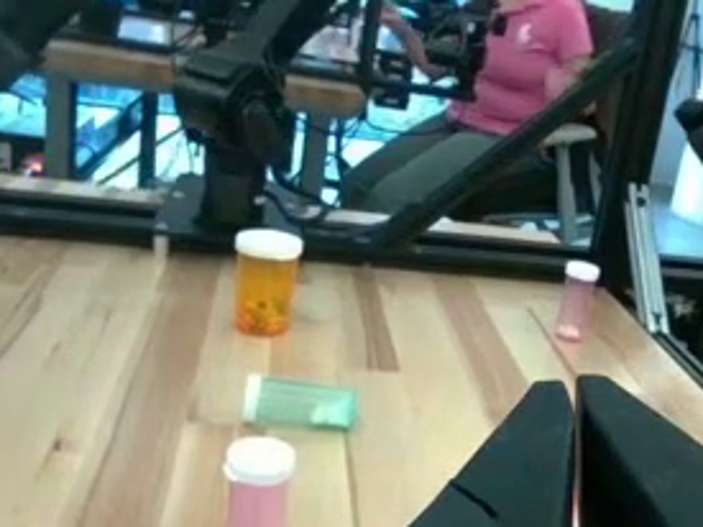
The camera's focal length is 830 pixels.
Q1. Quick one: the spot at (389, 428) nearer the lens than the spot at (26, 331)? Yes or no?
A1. Yes.

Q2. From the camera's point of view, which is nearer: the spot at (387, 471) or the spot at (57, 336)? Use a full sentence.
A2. The spot at (387, 471) and the spot at (57, 336) differ in depth, and the closer of them is the spot at (387, 471).

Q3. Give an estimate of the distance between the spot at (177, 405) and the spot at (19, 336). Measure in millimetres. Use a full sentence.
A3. The distance separating the spot at (177, 405) and the spot at (19, 336) is roughly 131 millimetres.

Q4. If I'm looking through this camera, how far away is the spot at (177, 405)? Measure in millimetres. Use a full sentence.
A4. As far as I can tell, the spot at (177, 405) is 501 millimetres from the camera.

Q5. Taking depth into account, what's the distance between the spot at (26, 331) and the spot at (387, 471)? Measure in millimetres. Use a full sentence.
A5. The distance from the spot at (26, 331) to the spot at (387, 471) is 265 millimetres.

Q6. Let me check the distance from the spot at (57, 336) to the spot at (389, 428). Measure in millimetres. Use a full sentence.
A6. A string stretched from the spot at (57, 336) to the spot at (389, 428) would measure 227 millimetres.

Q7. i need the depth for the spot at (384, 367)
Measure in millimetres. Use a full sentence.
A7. The range from the camera to the spot at (384, 367) is 576 millimetres.

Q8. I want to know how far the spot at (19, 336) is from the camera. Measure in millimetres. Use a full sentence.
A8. From where the picture was taken, the spot at (19, 336) is about 564 millimetres away.

